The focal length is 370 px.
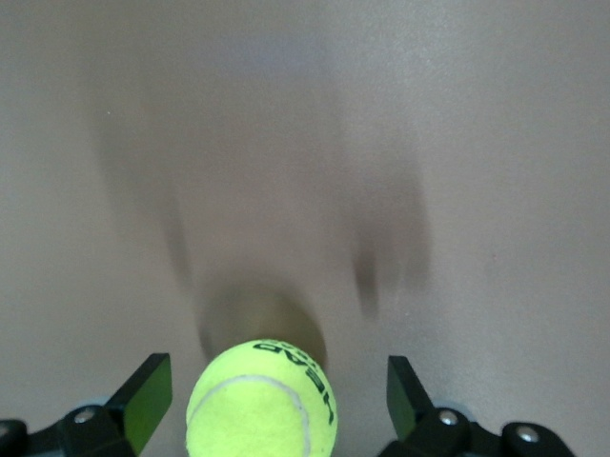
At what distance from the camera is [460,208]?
0.166m

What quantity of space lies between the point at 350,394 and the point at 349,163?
119mm

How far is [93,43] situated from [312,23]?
0.109 meters

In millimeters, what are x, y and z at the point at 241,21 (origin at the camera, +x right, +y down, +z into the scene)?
(-30, -95, 167)

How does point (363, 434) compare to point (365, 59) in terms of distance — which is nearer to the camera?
point (365, 59)

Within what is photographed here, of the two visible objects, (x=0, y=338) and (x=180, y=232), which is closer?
(x=180, y=232)

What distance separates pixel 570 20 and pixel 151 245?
0.215 metres

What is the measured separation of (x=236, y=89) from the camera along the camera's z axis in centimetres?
17.3

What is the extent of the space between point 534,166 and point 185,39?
168 mm

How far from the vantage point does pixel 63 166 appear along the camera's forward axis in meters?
0.195

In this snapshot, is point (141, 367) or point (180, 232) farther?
point (180, 232)

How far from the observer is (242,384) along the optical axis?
5.48 inches

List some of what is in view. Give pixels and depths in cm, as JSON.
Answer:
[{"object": "tennis ball", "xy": [262, 401], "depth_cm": 13.6}]

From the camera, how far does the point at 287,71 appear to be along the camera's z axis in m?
0.168

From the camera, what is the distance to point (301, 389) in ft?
0.466

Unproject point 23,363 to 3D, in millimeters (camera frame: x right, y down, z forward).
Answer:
(-175, 82, 225)

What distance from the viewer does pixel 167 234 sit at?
192 mm

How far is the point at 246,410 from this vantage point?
0.441ft
